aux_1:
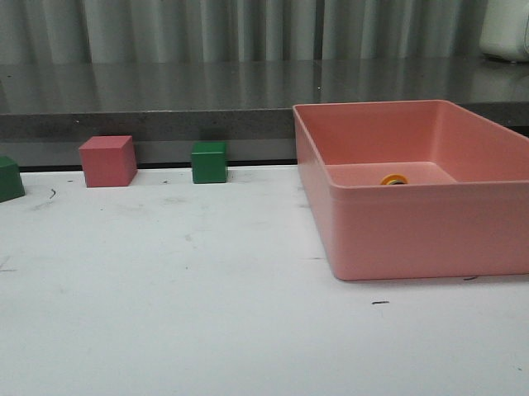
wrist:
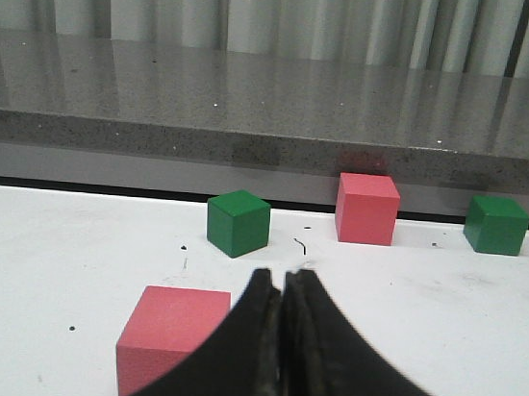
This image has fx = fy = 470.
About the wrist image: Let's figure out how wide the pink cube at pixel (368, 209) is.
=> 2.7 in
